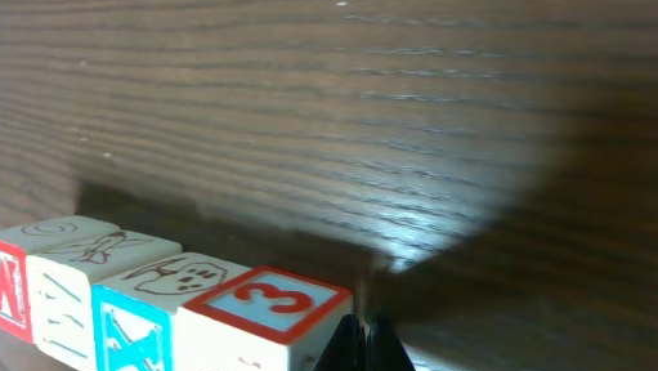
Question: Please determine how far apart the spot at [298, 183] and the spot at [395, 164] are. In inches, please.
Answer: 1.1

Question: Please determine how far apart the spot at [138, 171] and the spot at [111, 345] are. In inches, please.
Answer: 2.2

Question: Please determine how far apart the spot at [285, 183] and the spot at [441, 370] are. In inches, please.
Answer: 2.3

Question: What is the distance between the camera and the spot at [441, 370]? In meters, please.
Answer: 0.094

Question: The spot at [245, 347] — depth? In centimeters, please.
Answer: 8.4

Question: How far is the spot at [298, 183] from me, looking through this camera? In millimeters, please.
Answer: 108

